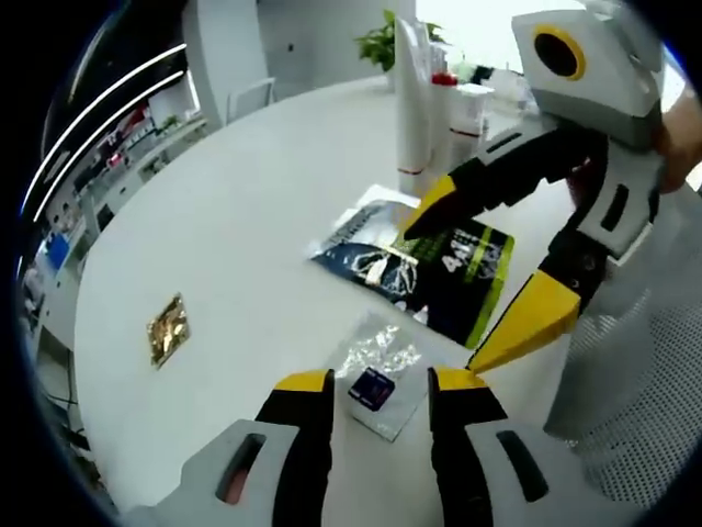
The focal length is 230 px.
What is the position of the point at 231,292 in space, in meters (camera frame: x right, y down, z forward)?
(-0.128, 0.020, 0.182)

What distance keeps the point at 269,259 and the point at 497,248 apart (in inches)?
8.21

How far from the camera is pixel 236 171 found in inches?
13.46

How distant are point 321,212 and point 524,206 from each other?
0.765ft

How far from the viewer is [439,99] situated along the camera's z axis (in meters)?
0.17

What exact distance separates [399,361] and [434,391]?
0.06 meters

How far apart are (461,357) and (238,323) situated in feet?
0.56

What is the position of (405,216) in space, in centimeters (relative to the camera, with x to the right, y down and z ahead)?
(3.0, -5.0, 21.5)

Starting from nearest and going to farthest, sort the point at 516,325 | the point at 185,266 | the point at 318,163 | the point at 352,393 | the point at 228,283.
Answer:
1. the point at 516,325
2. the point at 352,393
3. the point at 228,283
4. the point at 185,266
5. the point at 318,163

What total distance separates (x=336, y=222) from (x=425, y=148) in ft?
0.37

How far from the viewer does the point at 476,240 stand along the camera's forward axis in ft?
0.63

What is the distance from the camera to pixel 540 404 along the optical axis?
107 mm

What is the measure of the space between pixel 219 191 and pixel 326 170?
0.19 metres

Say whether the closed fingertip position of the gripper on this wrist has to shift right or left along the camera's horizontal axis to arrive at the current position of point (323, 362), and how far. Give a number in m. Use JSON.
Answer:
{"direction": "left", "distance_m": 0.031}

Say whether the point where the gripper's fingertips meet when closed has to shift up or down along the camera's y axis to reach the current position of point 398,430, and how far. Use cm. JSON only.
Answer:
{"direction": "down", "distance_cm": 4.5}

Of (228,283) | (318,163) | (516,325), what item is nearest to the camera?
(516,325)

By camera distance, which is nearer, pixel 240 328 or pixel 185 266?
pixel 240 328

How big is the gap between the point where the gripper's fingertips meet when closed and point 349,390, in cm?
2.8

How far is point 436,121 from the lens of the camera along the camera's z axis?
0.18 meters

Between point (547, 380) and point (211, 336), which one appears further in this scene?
point (211, 336)

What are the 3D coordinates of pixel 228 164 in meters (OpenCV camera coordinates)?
(-0.303, -0.221, 0.379)

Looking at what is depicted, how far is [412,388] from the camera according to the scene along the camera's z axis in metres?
0.13

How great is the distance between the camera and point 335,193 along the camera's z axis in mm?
255

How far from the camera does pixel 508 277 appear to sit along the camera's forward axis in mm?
170

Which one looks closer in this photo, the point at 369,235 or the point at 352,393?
the point at 352,393

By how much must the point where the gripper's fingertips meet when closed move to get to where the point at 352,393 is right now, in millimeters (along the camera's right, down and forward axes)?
(-11, 26, 5)

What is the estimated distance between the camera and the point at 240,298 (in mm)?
178
